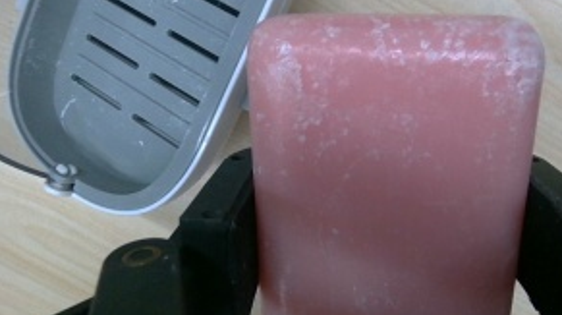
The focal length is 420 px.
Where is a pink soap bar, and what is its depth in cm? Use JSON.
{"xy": [394, 97], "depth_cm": 7.0}
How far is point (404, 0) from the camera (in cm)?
17.8
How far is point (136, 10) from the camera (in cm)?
15.1
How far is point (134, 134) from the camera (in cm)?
15.4
